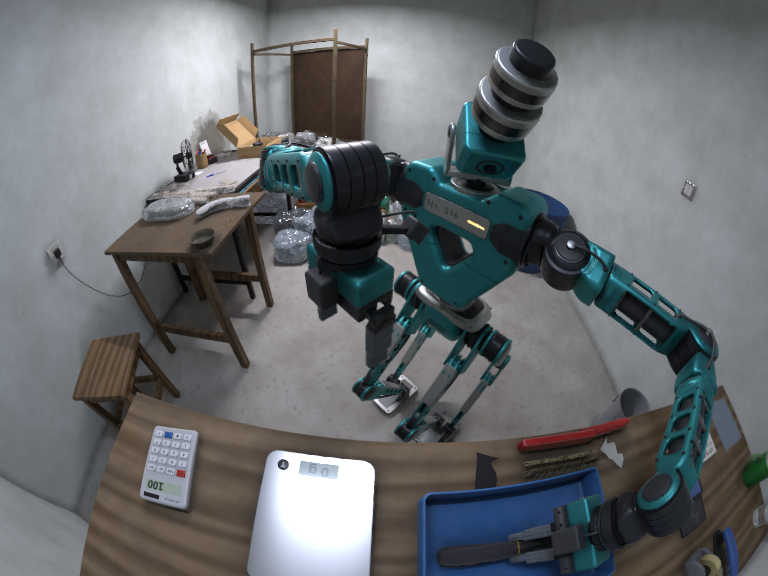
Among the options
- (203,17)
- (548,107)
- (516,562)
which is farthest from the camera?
(548,107)

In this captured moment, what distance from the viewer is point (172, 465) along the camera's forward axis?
32.0cm

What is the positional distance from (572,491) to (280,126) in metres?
3.783

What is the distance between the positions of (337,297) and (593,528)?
39.5 centimetres

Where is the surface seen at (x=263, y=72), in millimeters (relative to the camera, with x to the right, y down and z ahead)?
(-1342, -2401, 2404)

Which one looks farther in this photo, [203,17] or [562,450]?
[203,17]

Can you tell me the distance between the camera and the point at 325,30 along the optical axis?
7.172ft

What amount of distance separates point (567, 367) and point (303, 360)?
1.545 metres

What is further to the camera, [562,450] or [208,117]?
[208,117]

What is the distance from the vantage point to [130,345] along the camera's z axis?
85.4 cm

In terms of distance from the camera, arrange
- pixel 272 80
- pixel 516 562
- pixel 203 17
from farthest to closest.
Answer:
pixel 272 80, pixel 203 17, pixel 516 562

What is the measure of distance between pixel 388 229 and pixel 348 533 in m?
0.401

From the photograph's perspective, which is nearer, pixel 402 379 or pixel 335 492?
pixel 335 492

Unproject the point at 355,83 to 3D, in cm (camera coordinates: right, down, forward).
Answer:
(-27.2, -195.4, 228.1)

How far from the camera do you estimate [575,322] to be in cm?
176.7

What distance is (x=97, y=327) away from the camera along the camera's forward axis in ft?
3.194

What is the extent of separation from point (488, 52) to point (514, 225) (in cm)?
318.4

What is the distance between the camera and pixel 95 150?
803mm

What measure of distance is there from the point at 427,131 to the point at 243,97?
2.034 metres

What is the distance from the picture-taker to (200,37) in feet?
4.128

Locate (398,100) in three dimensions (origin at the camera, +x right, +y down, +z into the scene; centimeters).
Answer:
(16.0, -207.2, 273.7)

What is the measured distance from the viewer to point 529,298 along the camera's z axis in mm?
1938

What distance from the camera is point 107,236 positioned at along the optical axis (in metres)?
1.020
